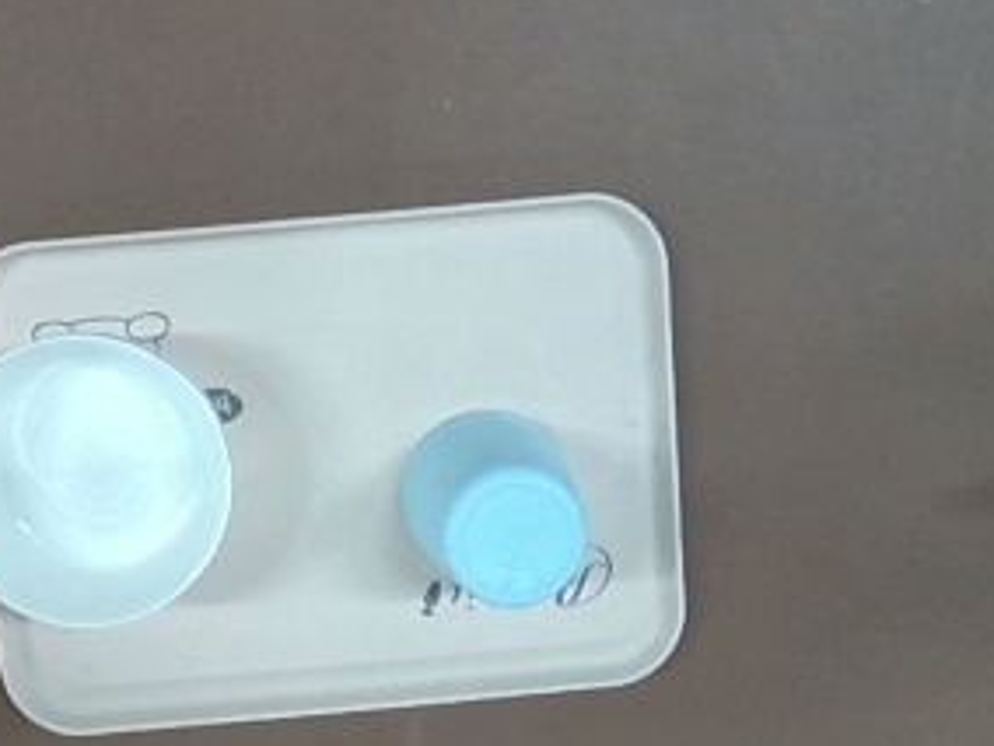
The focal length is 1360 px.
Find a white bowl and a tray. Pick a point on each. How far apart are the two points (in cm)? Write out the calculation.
White bowl: pixel (82, 485), depth ≈ 58.3 cm
Tray: pixel (344, 334), depth ≈ 59.1 cm
Offset in the image plane ≈ 13.0 cm
Depth offset = 59.1 - 58.3 = 0.8 cm
Distance = √(offset in the image plane² + depth offset²) = √(13.0² + 0.8²) = 13.0 cm
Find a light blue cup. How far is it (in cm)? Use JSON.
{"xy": [491, 509], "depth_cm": 51.3}
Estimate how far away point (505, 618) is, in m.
0.609
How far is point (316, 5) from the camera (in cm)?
57.3
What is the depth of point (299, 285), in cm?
58.8
